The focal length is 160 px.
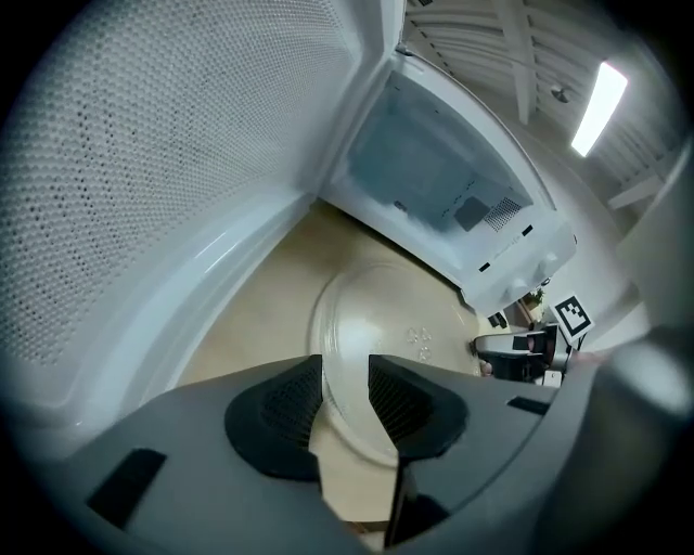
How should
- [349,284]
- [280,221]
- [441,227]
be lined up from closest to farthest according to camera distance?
[280,221], [349,284], [441,227]

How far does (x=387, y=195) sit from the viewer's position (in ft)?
1.152

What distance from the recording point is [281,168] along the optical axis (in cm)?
10.8

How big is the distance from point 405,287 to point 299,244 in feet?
0.522

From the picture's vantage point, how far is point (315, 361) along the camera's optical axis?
0.094 metres

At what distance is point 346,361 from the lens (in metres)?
0.132

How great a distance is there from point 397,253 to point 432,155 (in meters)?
0.314

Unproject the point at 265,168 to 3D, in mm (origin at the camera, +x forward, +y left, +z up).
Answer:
(90, 56, 71)

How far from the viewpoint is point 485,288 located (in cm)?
25.5

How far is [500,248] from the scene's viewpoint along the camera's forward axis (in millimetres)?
226

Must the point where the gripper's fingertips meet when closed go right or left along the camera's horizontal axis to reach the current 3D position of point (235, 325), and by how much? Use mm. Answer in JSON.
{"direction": "left", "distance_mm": 95}

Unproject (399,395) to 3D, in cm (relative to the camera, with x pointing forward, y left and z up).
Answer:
(6.9, -2.5, -6.0)

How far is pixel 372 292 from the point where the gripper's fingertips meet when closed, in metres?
0.097

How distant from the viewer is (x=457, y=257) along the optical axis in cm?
29.2

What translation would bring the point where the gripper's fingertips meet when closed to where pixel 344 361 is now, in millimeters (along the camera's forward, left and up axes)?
(22, 12, -21)

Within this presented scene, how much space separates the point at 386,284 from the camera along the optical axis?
22.0 cm

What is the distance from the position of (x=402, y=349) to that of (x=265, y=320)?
142mm

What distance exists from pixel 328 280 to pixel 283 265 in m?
0.050

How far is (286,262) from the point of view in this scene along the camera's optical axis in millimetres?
166

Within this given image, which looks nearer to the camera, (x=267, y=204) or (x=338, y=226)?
(x=267, y=204)

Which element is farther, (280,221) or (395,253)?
(395,253)

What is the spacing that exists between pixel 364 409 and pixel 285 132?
0.214 meters

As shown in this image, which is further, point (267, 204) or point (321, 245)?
point (321, 245)

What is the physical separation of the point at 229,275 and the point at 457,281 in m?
0.352

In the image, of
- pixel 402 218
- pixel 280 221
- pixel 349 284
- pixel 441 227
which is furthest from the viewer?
pixel 441 227

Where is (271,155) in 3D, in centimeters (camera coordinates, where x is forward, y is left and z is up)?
(8.7, 5.1, 7.9)

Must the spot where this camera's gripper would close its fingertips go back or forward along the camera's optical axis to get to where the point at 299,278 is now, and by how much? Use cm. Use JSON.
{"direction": "forward", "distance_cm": 5.2}
